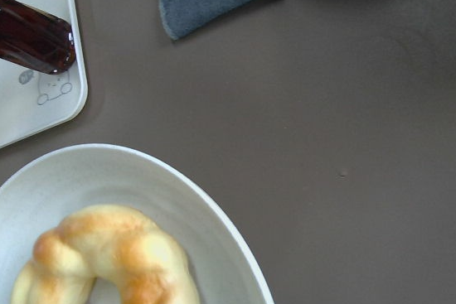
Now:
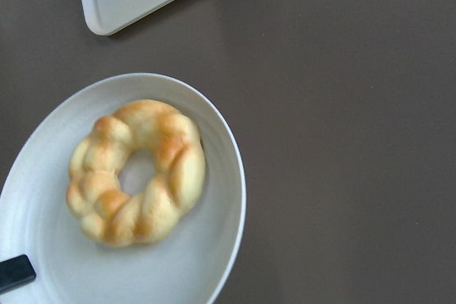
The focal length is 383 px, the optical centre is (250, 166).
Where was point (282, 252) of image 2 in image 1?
out of view
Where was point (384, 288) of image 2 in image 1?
out of view
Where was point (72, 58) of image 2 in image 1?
out of view
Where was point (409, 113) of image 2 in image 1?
hidden
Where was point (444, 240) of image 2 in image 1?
out of view
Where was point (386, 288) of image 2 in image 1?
out of view
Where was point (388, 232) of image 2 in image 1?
out of view
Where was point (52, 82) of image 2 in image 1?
out of view
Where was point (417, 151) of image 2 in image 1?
out of view
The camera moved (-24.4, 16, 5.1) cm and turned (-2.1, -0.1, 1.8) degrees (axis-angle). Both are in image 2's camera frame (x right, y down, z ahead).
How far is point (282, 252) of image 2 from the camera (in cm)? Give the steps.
Match in image 1: out of view, so can't triangulate
Depth: about 38.7 cm
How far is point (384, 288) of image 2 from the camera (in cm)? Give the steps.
Match in image 1: out of view, so can't triangulate
Depth: about 34.6 cm
